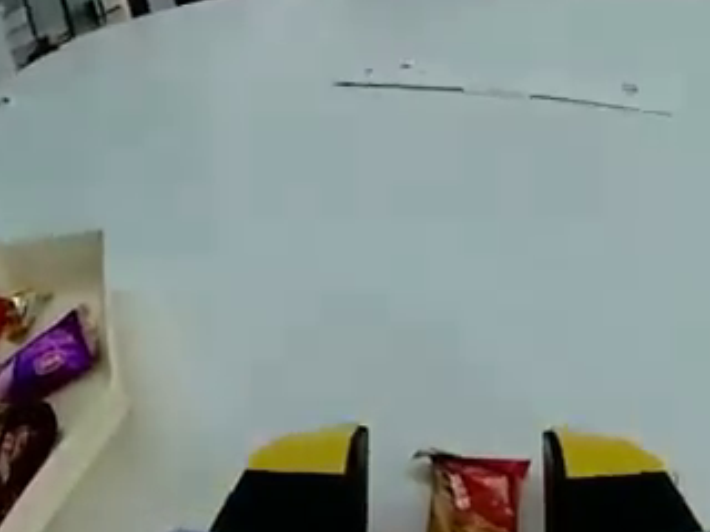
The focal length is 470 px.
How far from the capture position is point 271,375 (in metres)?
0.187

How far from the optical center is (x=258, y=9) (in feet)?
2.582

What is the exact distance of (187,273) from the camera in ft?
0.810

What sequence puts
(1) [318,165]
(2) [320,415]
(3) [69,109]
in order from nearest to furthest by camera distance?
(2) [320,415], (1) [318,165], (3) [69,109]

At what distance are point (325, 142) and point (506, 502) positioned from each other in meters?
0.264

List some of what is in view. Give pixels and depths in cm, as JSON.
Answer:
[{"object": "pale hexagonal tray", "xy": [85, 287], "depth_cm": 24.0}, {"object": "white table", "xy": [640, 264], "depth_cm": 18.4}, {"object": "red snack packet", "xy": [473, 526], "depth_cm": 11.3}]

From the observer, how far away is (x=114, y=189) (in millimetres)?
343

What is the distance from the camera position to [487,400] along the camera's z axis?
159mm

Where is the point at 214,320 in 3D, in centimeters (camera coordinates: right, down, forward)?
(-6.8, 2.6, 21.7)

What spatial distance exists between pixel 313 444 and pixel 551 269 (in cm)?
14.3

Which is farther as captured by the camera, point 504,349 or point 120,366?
point 120,366

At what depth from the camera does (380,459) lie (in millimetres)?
152

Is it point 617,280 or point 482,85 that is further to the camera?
point 482,85

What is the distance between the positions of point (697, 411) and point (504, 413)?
0.072 metres

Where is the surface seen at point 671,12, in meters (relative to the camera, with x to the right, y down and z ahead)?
(0.420, -0.352, 0.466)

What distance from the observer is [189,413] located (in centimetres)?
18.1

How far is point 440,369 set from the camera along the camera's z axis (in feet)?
0.569

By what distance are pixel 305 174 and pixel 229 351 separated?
13.7 centimetres
